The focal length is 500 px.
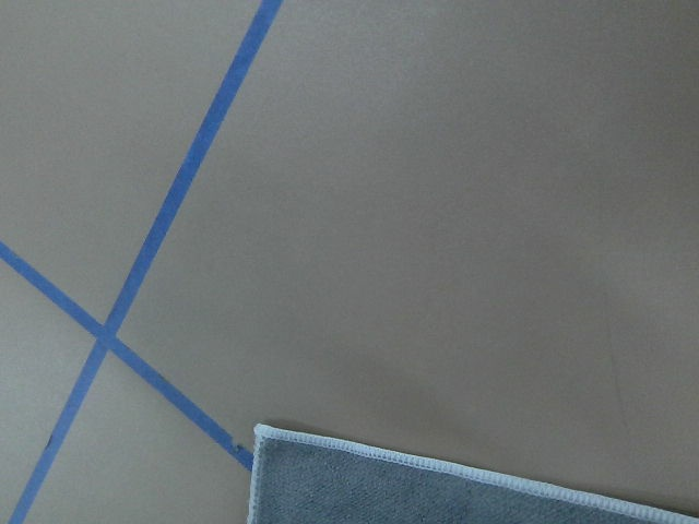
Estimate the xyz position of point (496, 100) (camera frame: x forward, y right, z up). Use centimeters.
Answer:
(22.4, 6.5, 7.1)

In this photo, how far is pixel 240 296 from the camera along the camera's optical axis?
0.28m

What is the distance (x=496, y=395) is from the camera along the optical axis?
24.1cm

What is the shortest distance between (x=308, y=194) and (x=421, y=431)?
13.3 cm

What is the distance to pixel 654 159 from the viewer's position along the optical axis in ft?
0.68

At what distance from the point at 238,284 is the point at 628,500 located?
21.6 centimetres

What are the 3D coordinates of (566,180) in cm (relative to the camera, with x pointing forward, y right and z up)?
(21.9, 9.4, 3.5)

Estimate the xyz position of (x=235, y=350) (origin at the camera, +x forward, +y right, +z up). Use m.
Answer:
(0.282, -0.064, -0.051)

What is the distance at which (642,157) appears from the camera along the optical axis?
0.686ft

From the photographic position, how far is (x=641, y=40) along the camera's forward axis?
203mm

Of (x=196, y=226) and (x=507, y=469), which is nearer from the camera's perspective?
(x=507, y=469)

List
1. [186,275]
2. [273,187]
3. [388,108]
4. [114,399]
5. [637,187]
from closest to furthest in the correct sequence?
1. [637,187]
2. [388,108]
3. [273,187]
4. [186,275]
5. [114,399]

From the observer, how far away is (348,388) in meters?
0.26

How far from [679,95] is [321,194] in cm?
16.0

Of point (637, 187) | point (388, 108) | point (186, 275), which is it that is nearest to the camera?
point (637, 187)

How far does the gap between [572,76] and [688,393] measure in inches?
5.68

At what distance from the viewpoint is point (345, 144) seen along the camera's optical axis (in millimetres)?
247

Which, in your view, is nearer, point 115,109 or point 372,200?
point 372,200

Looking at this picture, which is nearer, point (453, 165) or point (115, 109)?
point (453, 165)

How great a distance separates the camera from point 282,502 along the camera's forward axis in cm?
28.3

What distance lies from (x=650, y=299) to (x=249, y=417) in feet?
0.69

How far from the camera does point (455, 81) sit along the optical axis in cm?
22.8

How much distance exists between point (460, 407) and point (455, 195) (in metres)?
0.10
